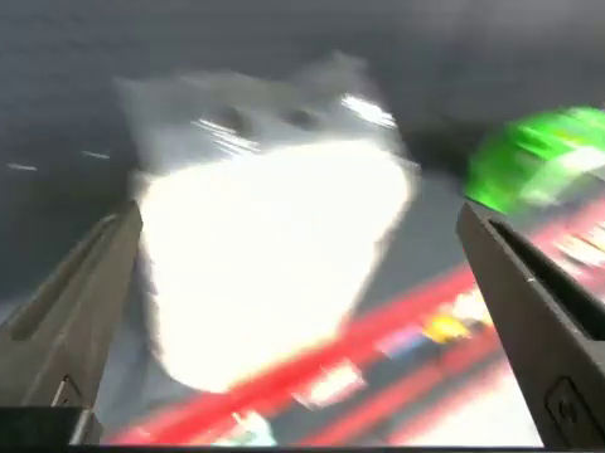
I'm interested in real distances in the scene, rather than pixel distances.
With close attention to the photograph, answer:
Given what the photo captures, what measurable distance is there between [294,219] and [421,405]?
115.7 cm

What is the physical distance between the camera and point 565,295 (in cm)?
9.5

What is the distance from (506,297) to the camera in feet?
0.35

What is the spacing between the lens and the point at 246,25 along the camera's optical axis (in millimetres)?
483

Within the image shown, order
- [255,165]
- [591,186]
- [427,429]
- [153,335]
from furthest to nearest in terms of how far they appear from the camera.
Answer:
[427,429]
[591,186]
[153,335]
[255,165]

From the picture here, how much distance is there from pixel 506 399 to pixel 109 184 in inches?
58.10

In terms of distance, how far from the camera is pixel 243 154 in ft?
0.71

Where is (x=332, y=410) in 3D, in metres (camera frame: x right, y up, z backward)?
(0.050, -0.325, -0.732)

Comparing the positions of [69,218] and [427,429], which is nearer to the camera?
[69,218]

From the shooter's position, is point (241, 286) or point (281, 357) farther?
point (281, 357)

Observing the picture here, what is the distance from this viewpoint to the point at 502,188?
54.8cm

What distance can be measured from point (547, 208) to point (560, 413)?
575mm

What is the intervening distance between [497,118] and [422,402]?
0.81 metres

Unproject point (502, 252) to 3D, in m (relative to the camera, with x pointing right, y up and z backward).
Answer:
(0.050, -0.007, -0.108)

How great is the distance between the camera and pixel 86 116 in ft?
1.42

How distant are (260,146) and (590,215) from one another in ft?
1.91

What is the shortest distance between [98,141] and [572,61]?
1070 millimetres

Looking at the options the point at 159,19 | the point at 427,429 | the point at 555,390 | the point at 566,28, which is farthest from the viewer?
the point at 427,429

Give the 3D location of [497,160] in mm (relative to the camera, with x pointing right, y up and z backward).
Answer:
(241, 82, -538)

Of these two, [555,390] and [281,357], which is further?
[281,357]

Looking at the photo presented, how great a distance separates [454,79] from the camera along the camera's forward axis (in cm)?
78.9

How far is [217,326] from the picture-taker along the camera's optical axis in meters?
0.25

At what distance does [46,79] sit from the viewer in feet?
1.29
